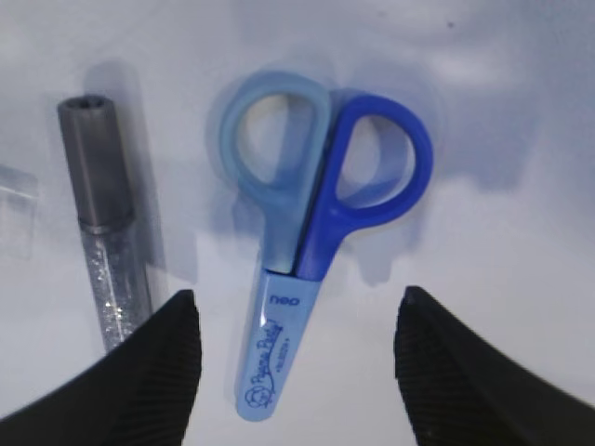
Starting from the current fingertip position, how should the arm move in the gripper frame to reach the blue scissors located at <307, 252>? (Unit: cm) Leave out the unit. Use signs: + is right and up and forward.
=> 0.4, 1.0, 0.9
